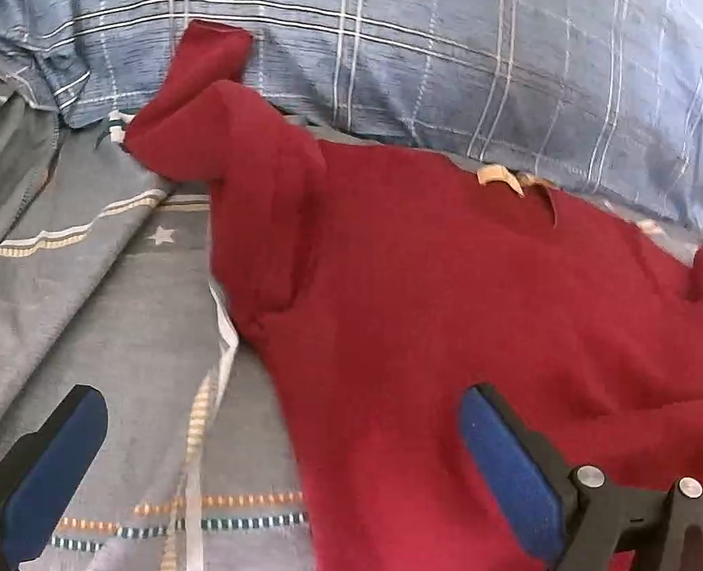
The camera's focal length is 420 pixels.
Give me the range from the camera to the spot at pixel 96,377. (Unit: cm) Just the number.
16.2
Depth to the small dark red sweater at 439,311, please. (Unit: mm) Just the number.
214
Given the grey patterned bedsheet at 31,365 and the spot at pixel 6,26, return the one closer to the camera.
grey patterned bedsheet at 31,365
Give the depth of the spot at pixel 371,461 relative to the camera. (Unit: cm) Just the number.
16.0
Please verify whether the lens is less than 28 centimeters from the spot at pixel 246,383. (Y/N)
Y.
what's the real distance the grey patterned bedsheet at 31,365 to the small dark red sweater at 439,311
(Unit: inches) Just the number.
7.8
